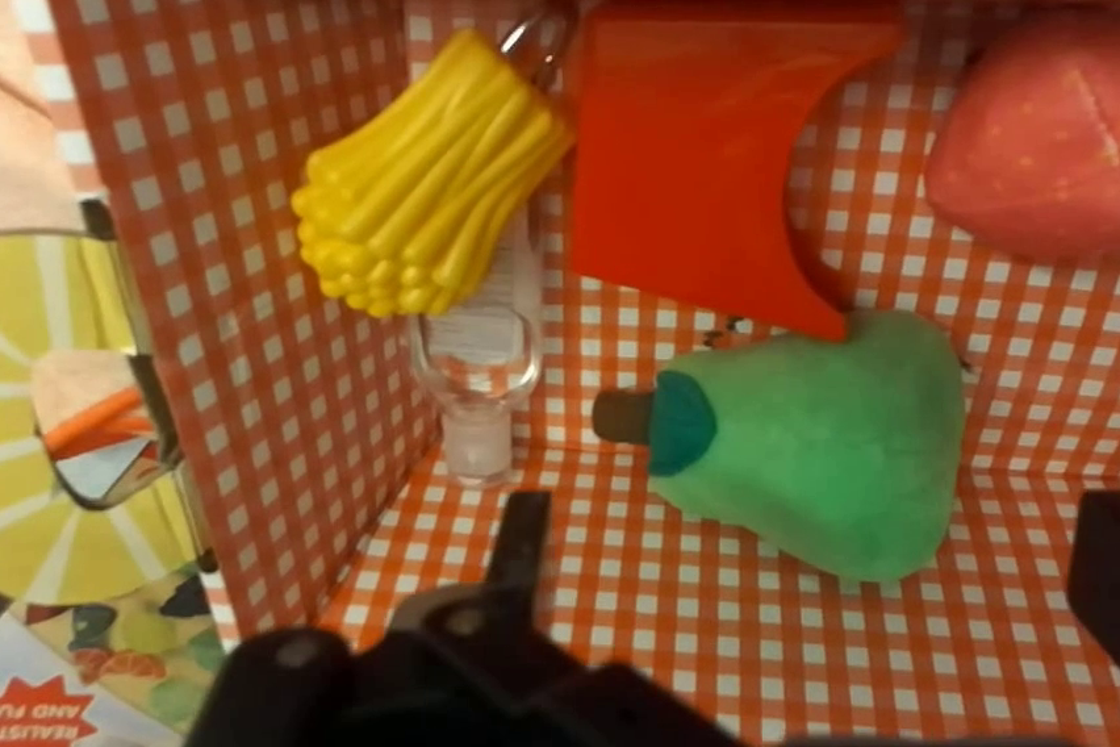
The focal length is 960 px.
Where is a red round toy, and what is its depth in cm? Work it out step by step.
Location: (1062, 167)
Edge pixels: (1032, 258), (1112, 18)
Apparent size = sqrt((1112 - 1032)^2 + (258 - 18)^2) = 253 px
True size ≈ 4.9 cm
Depth = focal length * true size / apparent size = 960 * 4.9 / 253 = 18.6 cm
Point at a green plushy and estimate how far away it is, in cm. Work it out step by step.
Location: (805, 426)
Edge pixels: (651, 446), (961, 446)
Apparent size = 961 - 651 = 310 px
True size ≈ 7.8 cm
Depth = focal length * true size / apparent size = 960 * 7.8 / 310 = 24.2 cm
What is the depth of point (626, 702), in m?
0.093
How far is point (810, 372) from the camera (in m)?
0.230
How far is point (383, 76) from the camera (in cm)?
23.1
